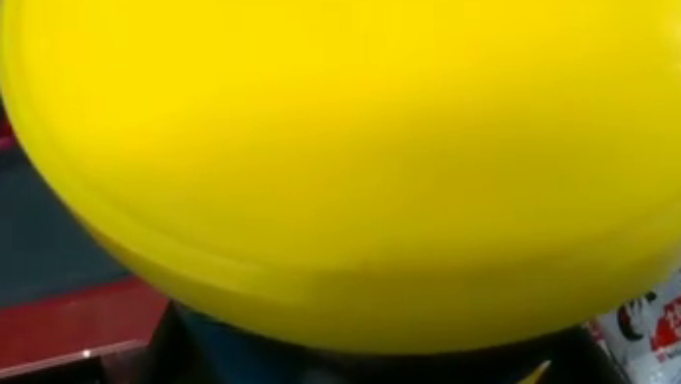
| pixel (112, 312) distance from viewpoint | 32.5 centimeters |
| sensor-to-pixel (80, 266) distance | 34.1 centimeters |
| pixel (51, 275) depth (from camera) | 33.8 centimeters |
